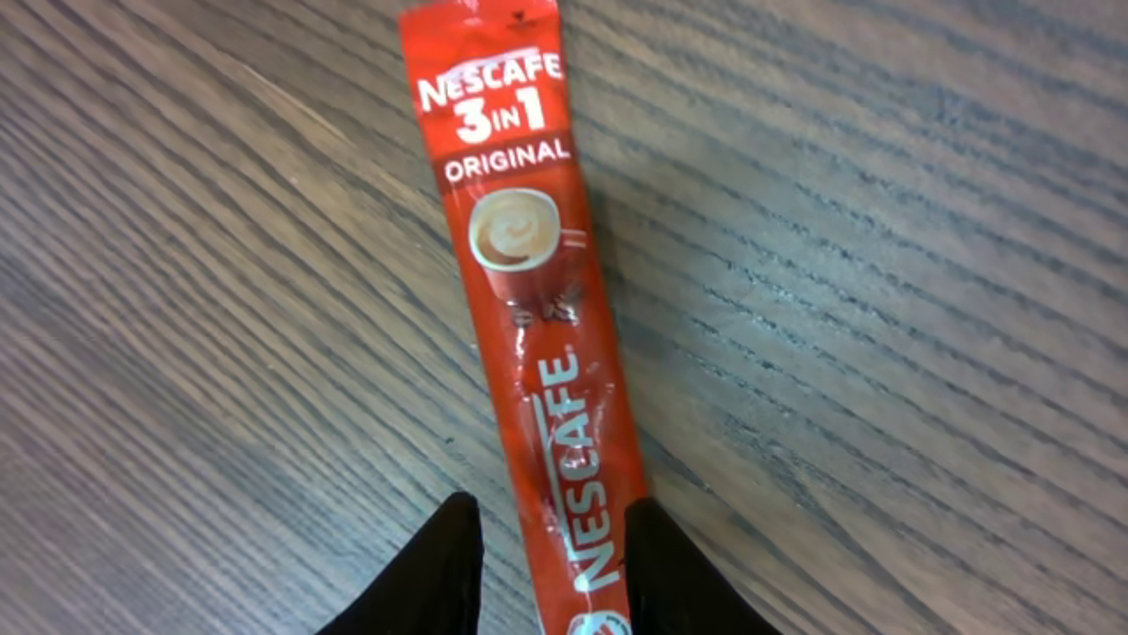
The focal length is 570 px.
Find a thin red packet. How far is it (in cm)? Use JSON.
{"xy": [487, 80], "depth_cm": 11.2}
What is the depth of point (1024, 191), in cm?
11.2
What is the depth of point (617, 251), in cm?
12.2
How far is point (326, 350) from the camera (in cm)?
13.1
